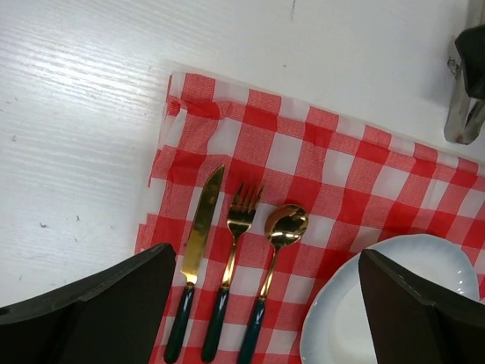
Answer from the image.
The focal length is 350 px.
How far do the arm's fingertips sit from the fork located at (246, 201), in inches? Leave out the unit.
6.2
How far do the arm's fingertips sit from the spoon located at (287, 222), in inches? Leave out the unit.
6.2
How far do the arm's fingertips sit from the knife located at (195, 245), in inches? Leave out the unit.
6.8
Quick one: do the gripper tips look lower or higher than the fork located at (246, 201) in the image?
lower
